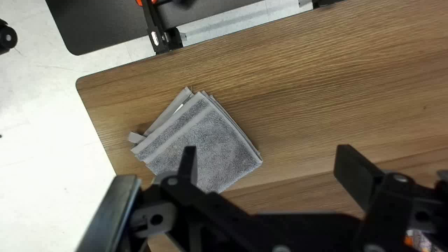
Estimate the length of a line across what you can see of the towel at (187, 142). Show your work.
Physical size: about 17.2 cm
Edges: (164, 113), (225, 188)
Size in the image = sqrt((225 - 164)^2 + (188 - 113)^2) = 97 px
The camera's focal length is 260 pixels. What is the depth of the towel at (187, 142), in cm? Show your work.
Depth = focal length * physical size / size in the image = 260 * 17.2 / 97 = 46.1 cm
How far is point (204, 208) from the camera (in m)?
0.09
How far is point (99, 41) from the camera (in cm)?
42.3
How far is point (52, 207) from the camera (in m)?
1.38
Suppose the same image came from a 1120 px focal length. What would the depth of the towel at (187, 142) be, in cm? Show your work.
Depth = focal length * physical size / size in the image = 1120 * 17.2 / 97 = 198.6 cm
